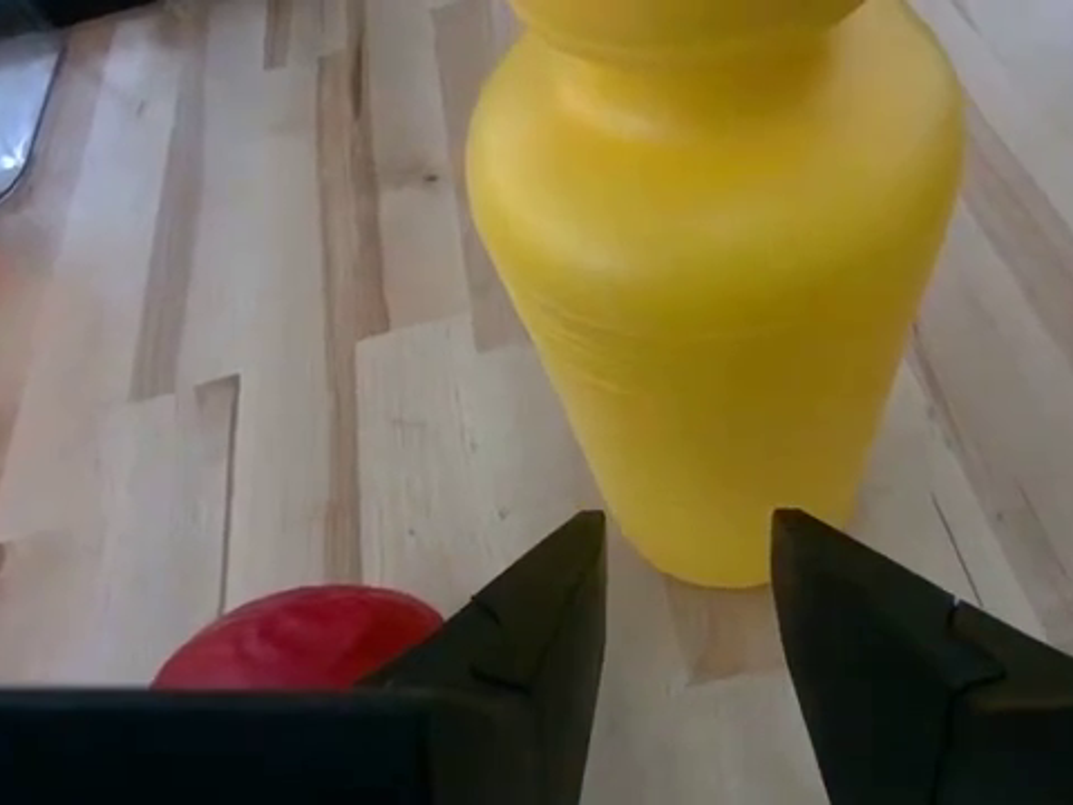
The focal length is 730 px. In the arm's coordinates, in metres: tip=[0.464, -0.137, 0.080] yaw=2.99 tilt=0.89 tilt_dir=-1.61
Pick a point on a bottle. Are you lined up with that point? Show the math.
Bottle: at (718, 137)
Going straight down, the gripper lands at: (716, 662)
Offset right in the picture ~ 0.008 m
Offset up in the picture ~ 0.035 m
Picture right, in the arm's axes = (cos(yaw), sin(yaw)) = (cos(2.99), sin(2.99)) = (-0.989, 0.151)
Picture up, in the arm's axes = (-sin(yaw), cos(yaw)) = (-0.151, -0.989)
Move = offset right * picture right + offset up * picture up = 0.008 * (-0.989, 0.151) + 0.035 * (-0.151, -0.989) = (-0.013, -0.033) m
Target = tip + move = (0.464, -0.137) + (-0.013, -0.033) = (0.451, -0.170) m
Length of the move = sqrt((-0.013)**2 + (-0.033)**2) = 0.035 m
Lined up (within 0.02 m)? 0.035 >= 0.02, so no
